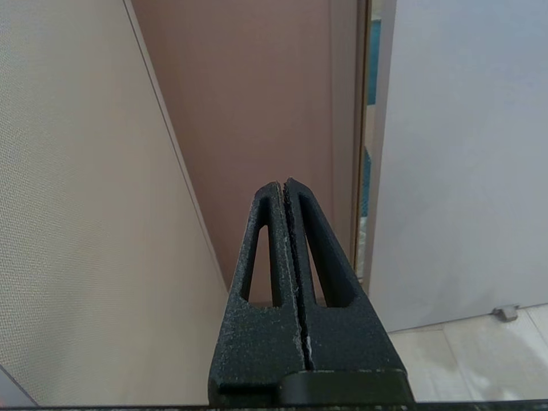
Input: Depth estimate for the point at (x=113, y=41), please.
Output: 14.8 inches.
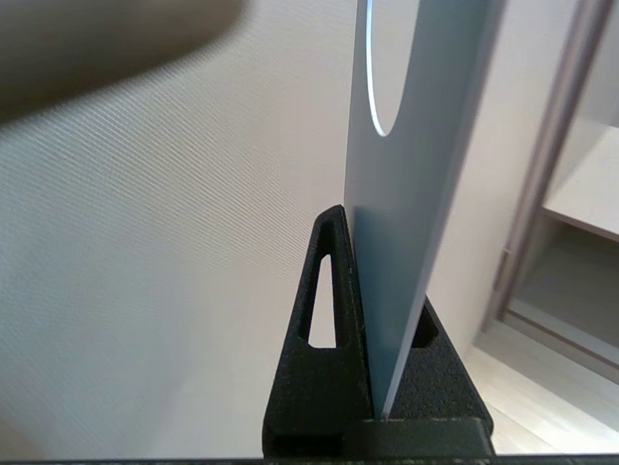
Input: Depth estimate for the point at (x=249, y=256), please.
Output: 9.4 inches.
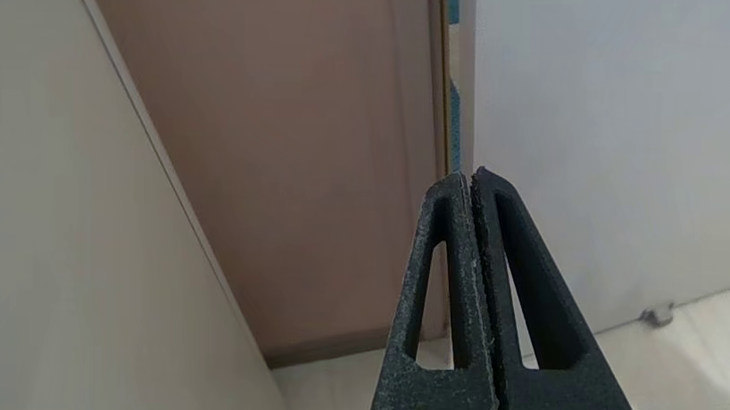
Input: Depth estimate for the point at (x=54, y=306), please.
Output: 12.5 inches.
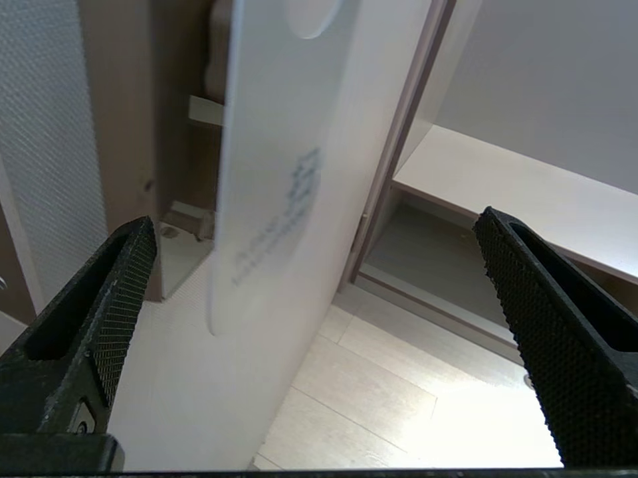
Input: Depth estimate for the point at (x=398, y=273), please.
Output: 54.0 inches.
